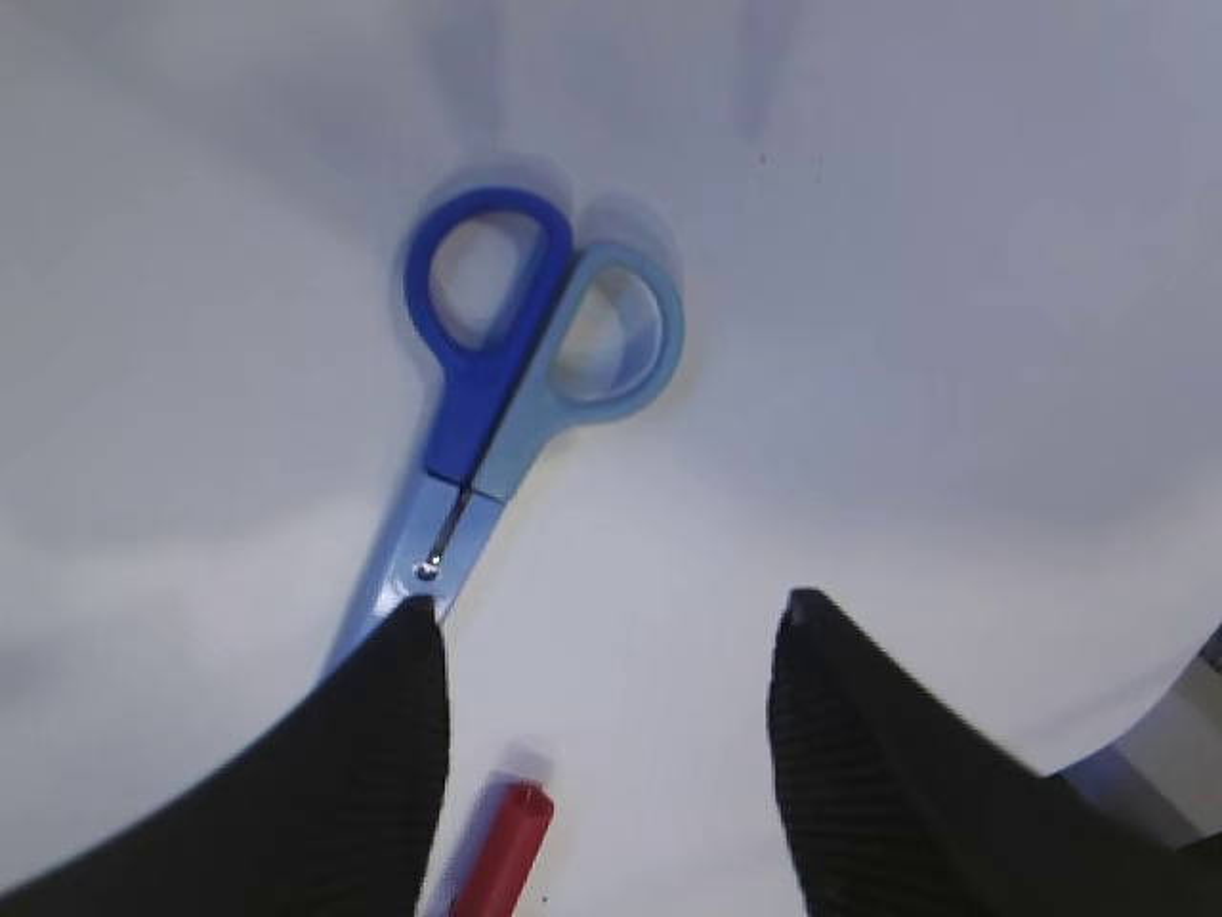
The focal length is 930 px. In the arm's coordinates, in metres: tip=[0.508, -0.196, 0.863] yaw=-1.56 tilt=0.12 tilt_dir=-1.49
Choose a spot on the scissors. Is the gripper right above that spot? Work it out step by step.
Scissors: pixel (487, 402)
Going straight down, the gripper lands at: (559, 415)
Gap right in the picture ≈ -0.013 m
Gap up in the picture ≈ 0.004 m
Picture right, in the arm's axes = (cos(yaw), sin(yaw)) = (cos(-1.56), sin(-1.56)) = (0.011, -1.000)
Picture up, in the arm's axes = (-sin(yaw), cos(yaw)) = (1.000, 0.011)
Move = gap right × picture right + gap up × picture up = -0.013 × (0.011, -1.000) + 0.004 × (1.000, 0.011) = (0.004, 0.013) m
Goal = tip + move = (0.508, -0.196) + (0.004, 0.013) = (0.512, -0.183) m
Distance to move = √(0.004² + 0.013²) = 0.014 m
Lined up (within 0.02 m)? 0.014 < 0.02, so yes
